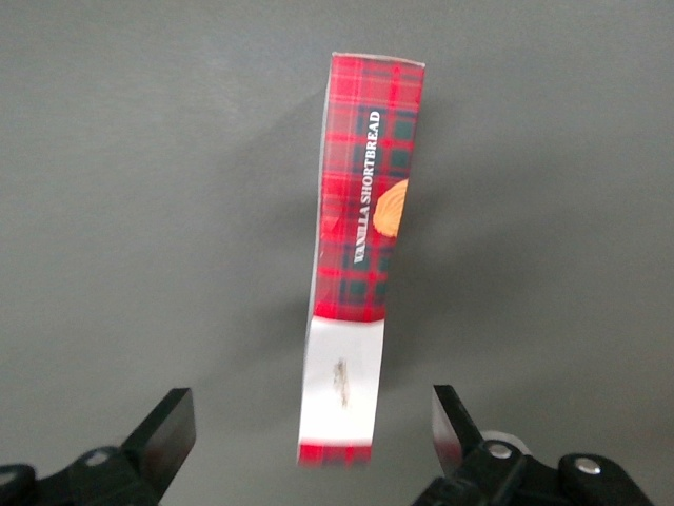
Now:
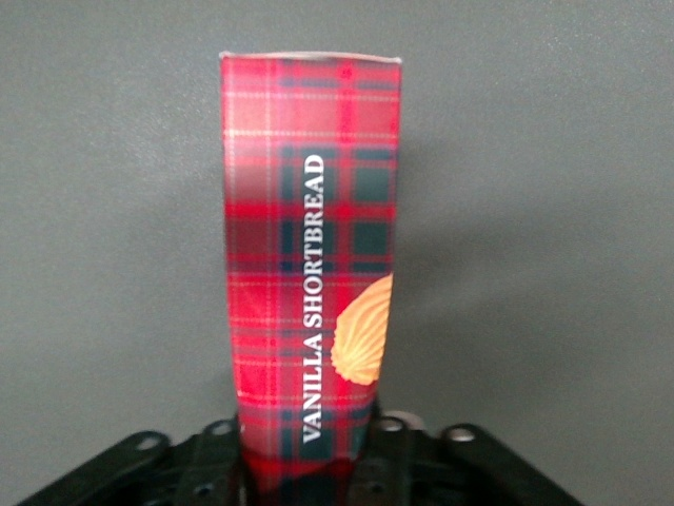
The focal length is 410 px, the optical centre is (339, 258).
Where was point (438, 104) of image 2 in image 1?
[433, 70]
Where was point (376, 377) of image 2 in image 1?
[395, 234]
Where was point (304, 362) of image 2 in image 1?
[359, 220]
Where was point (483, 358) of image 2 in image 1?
[465, 252]
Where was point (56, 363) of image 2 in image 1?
[172, 259]
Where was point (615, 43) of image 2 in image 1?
[560, 22]
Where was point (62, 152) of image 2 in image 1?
[173, 111]
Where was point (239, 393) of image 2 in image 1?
[326, 240]
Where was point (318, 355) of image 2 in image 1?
[366, 218]
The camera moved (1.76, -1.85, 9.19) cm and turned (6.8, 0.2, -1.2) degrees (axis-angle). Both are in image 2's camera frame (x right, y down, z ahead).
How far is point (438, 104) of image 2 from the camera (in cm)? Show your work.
Same point in image 1: (433, 70)
Lens distortion: small
Without the rotation = (433, 70) rotated by (-6.8, -0.2, 1.2) degrees = (431, 128)
Parallax in y = 128 - 104 = 24 px
Pixels from centre = 128 - 258 = -130 px
Depth = (focal length · move down - pixels from centre · move ahead) / parallax = (410 · (-1.85) - (-130) · 9.19) / 24 = (-758.5 - (-1194.7)) / 24 = 436.2 / 24 = 18.2 cm
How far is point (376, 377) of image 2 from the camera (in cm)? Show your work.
Same point in image 1: (395, 234)
Lens distortion: small
Without the rotation = (395, 234) rotated by (-6.8, -0.2, 1.2) degrees = (394, 284)
Parallax in y = 284 - 377 = -93 px
Pixels from centre = 284 - 258 = 26 px
Depth = (focal length · move down - pixels from centre · move ahead) / parallax = (410 · (-1.85) - 26 · 9.19) / (-93) = (-758.5 - 238.94) / (-93) = -997.44 / (-93) = 10.7 cm
